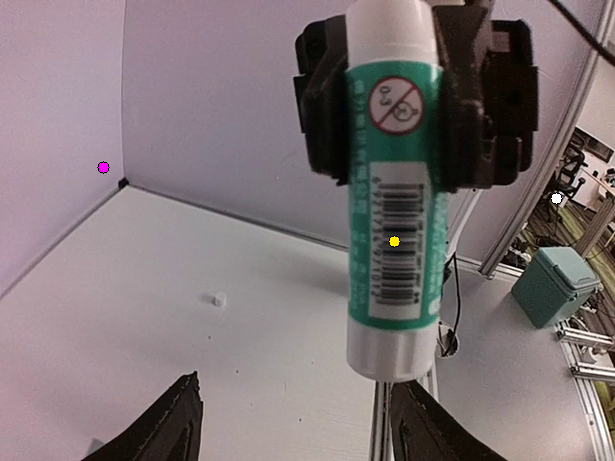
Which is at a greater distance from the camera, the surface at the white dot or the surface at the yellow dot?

The surface at the white dot

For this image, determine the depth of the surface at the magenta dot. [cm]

~73.4cm

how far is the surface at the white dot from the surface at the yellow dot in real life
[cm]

~465.3cm

